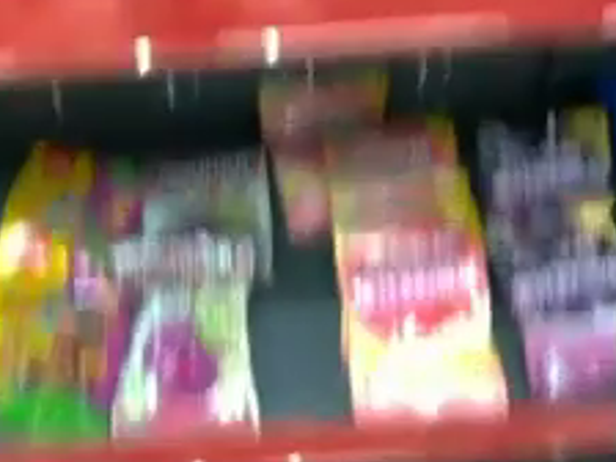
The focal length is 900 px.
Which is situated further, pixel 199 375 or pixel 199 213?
pixel 199 213

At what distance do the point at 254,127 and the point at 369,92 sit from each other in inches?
4.20

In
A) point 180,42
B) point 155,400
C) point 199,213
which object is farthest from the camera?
point 199,213

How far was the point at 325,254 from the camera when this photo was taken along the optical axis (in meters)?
0.741

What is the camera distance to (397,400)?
673 millimetres

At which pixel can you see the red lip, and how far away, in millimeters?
(152, 6), 321 millimeters

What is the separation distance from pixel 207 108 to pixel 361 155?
142mm

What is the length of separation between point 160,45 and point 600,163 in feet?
1.805

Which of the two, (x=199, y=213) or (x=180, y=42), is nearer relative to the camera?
(x=180, y=42)

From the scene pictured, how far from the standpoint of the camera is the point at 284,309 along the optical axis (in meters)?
0.714

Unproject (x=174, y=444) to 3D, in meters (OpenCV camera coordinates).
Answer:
(-0.098, 0.155, 0.651)

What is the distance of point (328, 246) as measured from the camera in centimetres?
74.6

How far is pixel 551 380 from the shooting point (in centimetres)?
68.5

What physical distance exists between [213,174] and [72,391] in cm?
22.8

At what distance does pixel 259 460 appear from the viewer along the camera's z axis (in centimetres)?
67.0

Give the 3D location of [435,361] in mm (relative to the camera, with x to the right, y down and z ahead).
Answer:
(92, 97, 684)

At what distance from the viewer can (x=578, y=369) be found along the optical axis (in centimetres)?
68.7

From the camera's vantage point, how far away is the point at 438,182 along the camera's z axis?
75.9 cm
